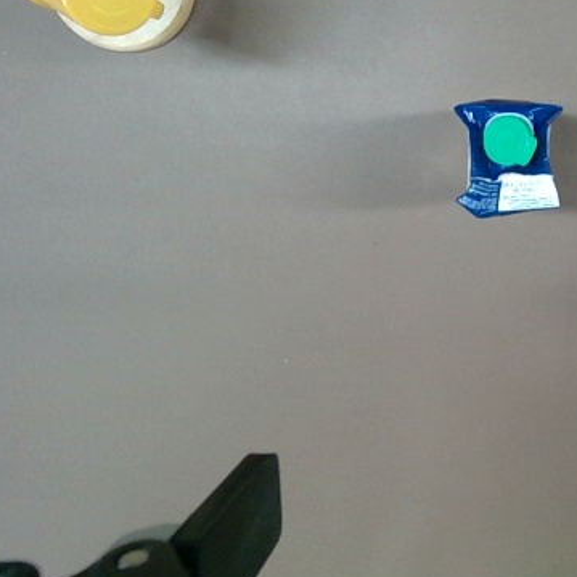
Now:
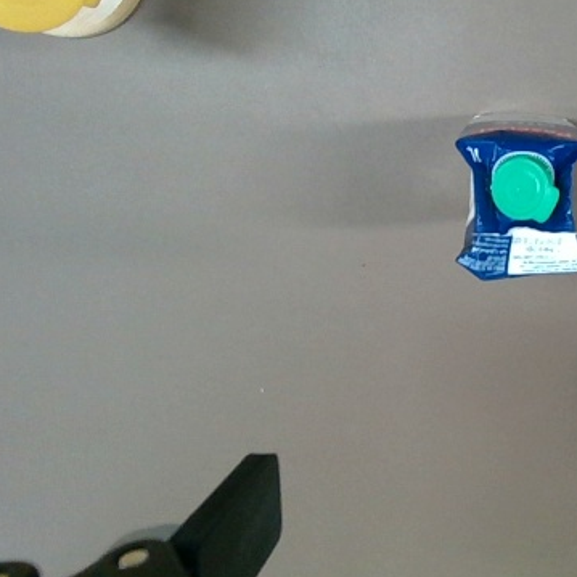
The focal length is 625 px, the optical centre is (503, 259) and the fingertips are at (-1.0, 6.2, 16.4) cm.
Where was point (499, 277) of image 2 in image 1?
[491, 215]
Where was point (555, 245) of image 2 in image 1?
[535, 185]
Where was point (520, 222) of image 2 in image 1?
[507, 168]
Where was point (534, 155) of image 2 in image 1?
[517, 115]
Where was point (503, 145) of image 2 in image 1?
[492, 109]
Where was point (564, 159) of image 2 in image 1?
[542, 119]
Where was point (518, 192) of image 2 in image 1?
[504, 143]
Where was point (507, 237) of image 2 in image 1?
[497, 182]
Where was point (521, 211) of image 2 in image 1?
[507, 158]
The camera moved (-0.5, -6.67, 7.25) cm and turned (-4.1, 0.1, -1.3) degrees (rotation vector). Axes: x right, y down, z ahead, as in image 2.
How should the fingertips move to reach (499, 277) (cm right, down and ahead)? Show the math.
Match in image 1: (491, 215)
Lens distortion: small
With the camera's turn undone = (491, 215) rotated by (4.1, -0.1, 1.3) degrees = (491, 169)
Disparity in y = 169 - 277 = -108 px
Pixels from centre = 169 - 259 = -90 px
Depth = (focal length * move down - pixels from centre * move ahead) / disparity = (625 * (-6.67) - (-90) * 7.25) / (-108) = (-4168.75 - (-652.5)) / (-108) = -3516.25 / (-108) = 32.6 cm
Right of the camera = (x - centre x) * depth / focal length = (499 - 503) * 32.6 / 625 = -0.2 cm
Down from the camera = (y - centre y) * depth / focal length = (277 - 259) * 32.6 / 625 = 0.9 cm
Offset = (right, down, depth) - fingertips = (-0.2, 0.9, 32.6) - (-1.0, 6.2, 16.4) = (0.8, -5.3, 16.2) cm
Is that point where the fingertips would close? no
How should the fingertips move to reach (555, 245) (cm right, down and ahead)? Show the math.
Match in image 1: (535, 185)
Lens distortion: small
With the camera's turn undone = (535, 185) rotated by (4.1, -0.1, 1.3) degrees = (536, 140)
Disparity in y = 140 - 245 = -105 px
Pixels from centre = 140 - 259 = -119 px
Depth = (focal length * move down - pixels from centre * move ahead) / disparity = (625 * (-6.67) - (-119) * 7.25) / (-105) = (-4168.75 - (-862.75)) / (-105) = -3306 / (-105) = 31.5 cm
Right of the camera = (x - centre x) * depth / focal length = (555 - 503) * 31.5 / 625 = 2.6 cm
Down from the camera = (y - centre y) * depth / focal length = (245 - 259) * 31.5 / 625 = -0.7 cm
Offset = (right, down, depth) - fingertips = (2.6, -0.7, 31.5) - (-1.0, 6.2, 16.4) = (3.6, -6.9, 15.1) cm
Is that point where the fingertips would close? no
